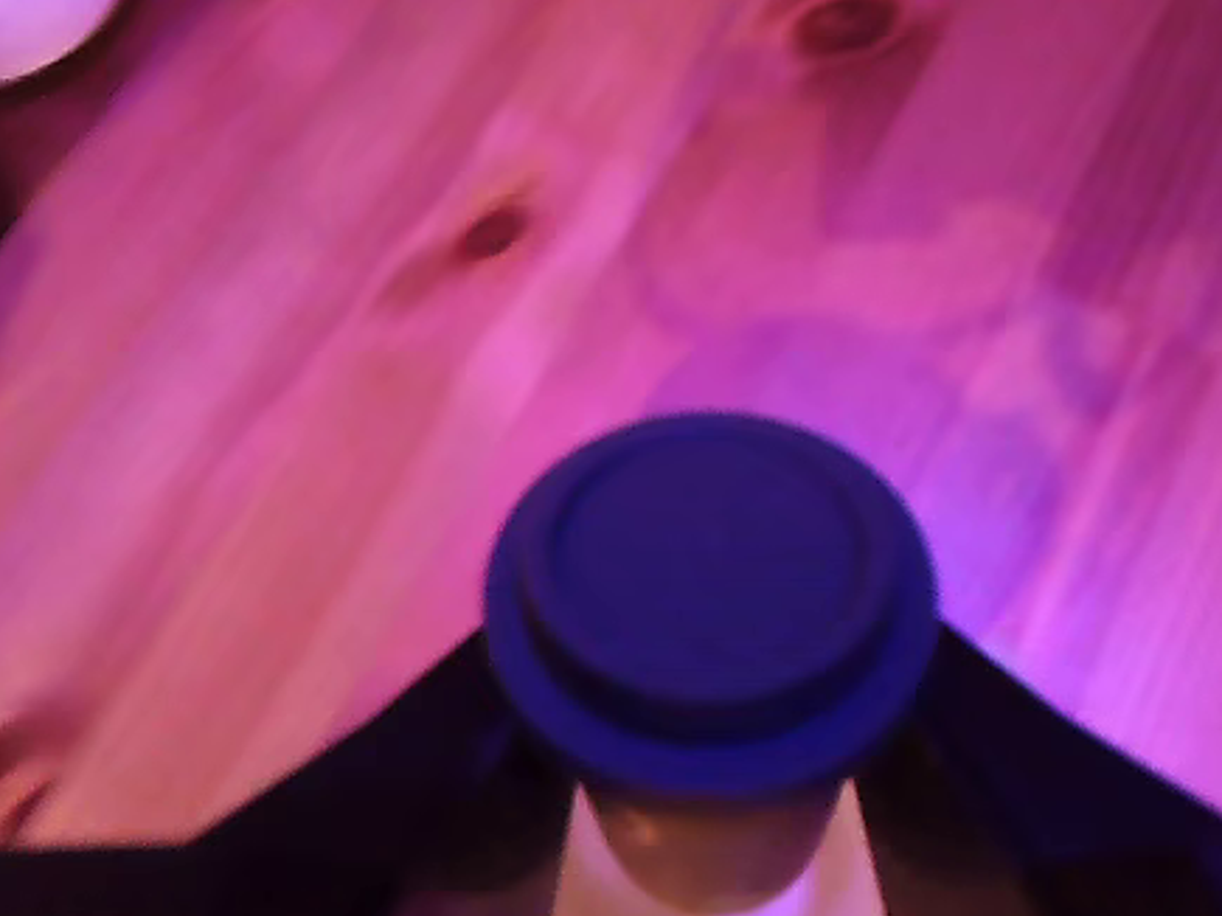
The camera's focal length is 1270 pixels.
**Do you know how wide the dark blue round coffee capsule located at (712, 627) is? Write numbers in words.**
three centimetres

